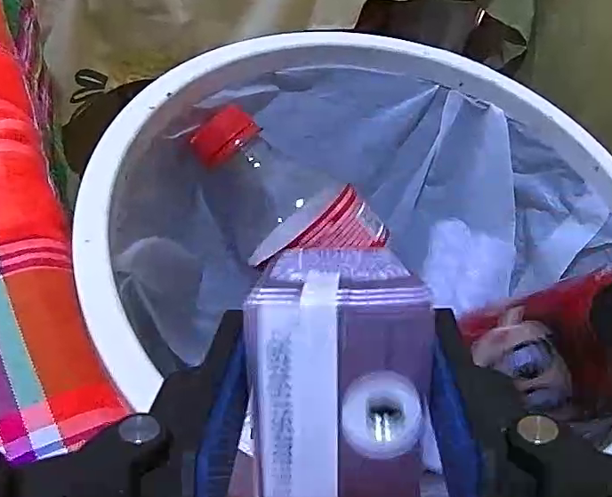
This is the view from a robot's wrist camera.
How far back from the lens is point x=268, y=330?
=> 3.7 in
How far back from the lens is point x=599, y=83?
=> 33.0 in
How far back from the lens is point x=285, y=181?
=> 9.8 in
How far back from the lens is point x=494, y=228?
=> 11.8 in
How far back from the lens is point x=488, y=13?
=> 36.8 in
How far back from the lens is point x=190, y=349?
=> 10.6 in
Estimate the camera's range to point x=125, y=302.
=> 6.7 in
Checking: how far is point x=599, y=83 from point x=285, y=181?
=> 32.7 in
